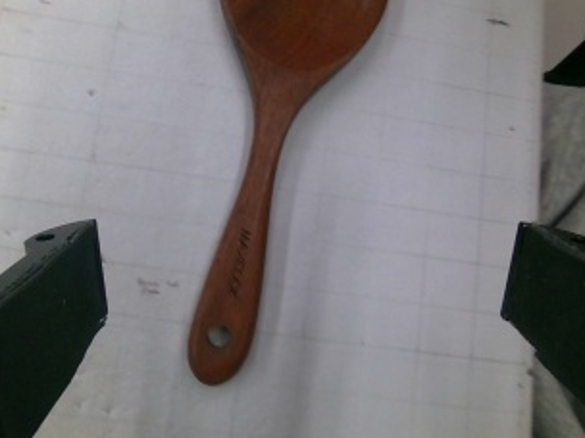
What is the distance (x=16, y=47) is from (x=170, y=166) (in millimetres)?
81

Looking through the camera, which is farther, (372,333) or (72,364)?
(372,333)

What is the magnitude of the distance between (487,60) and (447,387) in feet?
0.480

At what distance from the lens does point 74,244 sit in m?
0.079

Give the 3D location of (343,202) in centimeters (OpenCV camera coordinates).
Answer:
(2.1, -0.7, 17.8)

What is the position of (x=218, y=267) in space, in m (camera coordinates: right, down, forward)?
(-0.028, 0.018, 0.154)

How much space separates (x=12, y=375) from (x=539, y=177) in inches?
8.72

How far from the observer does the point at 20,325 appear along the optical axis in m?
0.060

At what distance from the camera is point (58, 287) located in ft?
0.236

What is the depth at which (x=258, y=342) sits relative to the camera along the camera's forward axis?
0.165 m

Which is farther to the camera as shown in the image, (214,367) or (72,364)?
(214,367)

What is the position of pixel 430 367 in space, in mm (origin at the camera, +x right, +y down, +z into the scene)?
(56, 61, 176)

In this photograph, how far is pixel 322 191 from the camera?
177 millimetres

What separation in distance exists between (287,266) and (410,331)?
0.058m

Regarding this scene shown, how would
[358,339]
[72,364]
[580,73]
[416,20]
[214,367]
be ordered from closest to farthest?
[72,364] < [214,367] < [358,339] < [416,20] < [580,73]

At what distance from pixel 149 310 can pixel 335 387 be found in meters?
0.080

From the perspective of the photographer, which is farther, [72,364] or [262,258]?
[262,258]

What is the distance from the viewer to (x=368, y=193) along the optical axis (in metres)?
0.181

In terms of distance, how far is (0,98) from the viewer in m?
0.160

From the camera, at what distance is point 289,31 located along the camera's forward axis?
0.167m

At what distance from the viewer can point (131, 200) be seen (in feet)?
0.537

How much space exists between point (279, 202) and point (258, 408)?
0.268 feet

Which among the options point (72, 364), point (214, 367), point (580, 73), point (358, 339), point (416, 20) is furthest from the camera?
point (580, 73)
